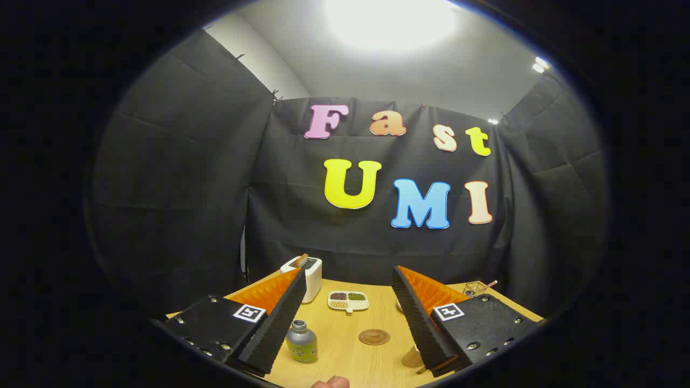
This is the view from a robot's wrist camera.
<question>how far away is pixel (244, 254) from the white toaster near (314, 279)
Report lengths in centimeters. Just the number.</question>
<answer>62.3</answer>
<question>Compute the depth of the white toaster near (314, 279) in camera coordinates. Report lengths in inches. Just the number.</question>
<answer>23.4</answer>
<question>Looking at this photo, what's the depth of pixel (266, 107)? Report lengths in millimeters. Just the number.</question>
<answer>1020</answer>
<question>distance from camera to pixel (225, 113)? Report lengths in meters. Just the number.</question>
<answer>0.695</answer>
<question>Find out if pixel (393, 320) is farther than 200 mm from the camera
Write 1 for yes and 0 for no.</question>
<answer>1</answer>
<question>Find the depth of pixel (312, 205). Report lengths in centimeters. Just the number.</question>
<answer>94.6</answer>
